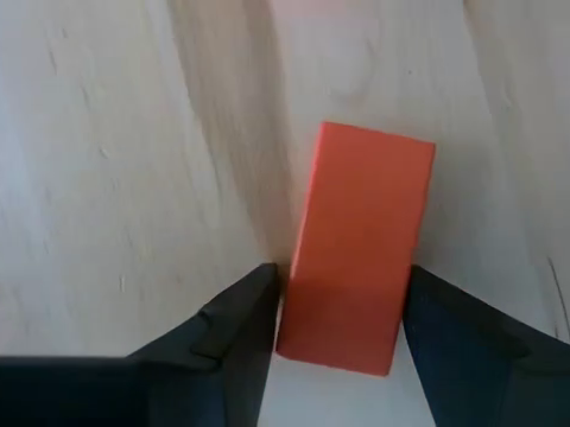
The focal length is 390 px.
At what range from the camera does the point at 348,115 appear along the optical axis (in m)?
0.106

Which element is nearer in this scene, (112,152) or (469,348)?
(469,348)

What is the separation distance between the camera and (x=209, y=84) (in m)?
0.107

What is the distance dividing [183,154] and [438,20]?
80mm

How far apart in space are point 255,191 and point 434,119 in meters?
0.053

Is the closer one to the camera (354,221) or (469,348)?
(469,348)

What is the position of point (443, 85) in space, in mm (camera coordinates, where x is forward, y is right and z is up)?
(105, 44, 36)

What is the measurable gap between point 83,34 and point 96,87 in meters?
0.015

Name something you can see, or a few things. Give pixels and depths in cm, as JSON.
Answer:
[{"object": "red block", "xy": [361, 239], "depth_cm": 9.1}]

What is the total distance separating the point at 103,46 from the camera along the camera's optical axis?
0.108m

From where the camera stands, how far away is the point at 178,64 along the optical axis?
0.108 meters

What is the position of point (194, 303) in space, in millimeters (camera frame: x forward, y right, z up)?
(108, -25, -25)

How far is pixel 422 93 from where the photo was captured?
0.344 ft

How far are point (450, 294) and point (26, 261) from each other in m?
0.111

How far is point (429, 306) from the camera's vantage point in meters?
0.084

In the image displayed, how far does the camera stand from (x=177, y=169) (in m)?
0.108

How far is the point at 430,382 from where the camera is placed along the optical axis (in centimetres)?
8.5
